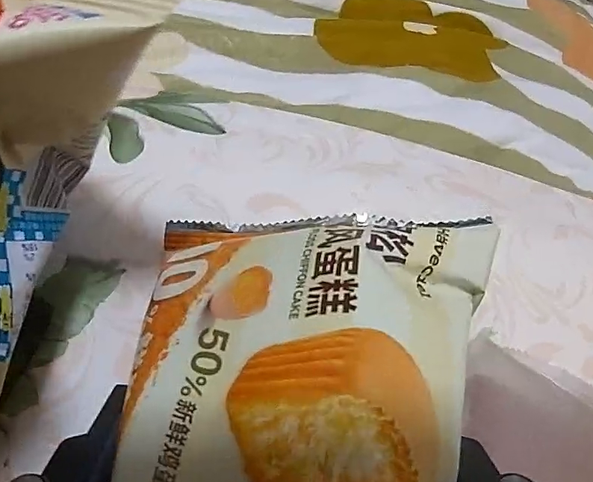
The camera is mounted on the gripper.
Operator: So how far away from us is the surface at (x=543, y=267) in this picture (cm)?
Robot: 16.9cm
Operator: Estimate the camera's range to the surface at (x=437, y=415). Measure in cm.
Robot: 7.8cm
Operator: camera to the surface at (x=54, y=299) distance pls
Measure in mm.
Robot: 133mm
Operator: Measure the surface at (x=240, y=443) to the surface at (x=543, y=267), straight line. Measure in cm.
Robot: 14.7cm
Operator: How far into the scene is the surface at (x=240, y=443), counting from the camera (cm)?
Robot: 7.6cm
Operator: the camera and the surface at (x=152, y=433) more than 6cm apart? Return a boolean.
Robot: true
